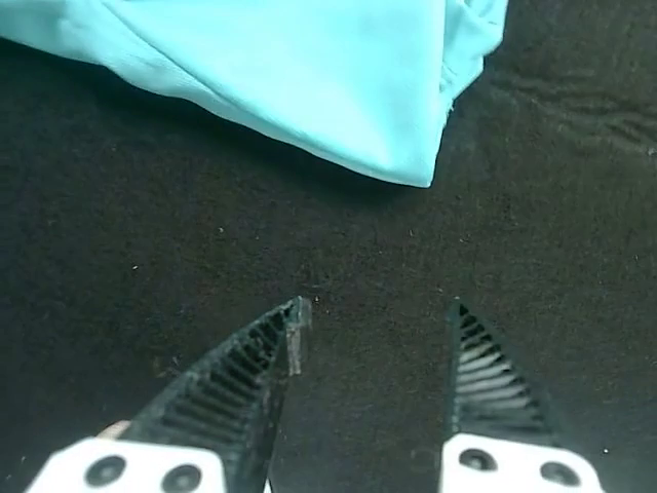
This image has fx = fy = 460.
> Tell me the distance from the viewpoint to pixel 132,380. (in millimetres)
219 mm.
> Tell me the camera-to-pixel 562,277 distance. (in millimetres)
236 mm.
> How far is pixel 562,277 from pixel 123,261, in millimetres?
212 mm.
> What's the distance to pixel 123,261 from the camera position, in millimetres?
210 mm.
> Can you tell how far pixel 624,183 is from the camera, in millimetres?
235 mm.
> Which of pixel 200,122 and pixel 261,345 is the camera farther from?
Pixel 200,122.
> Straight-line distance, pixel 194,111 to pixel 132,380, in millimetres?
127 mm.
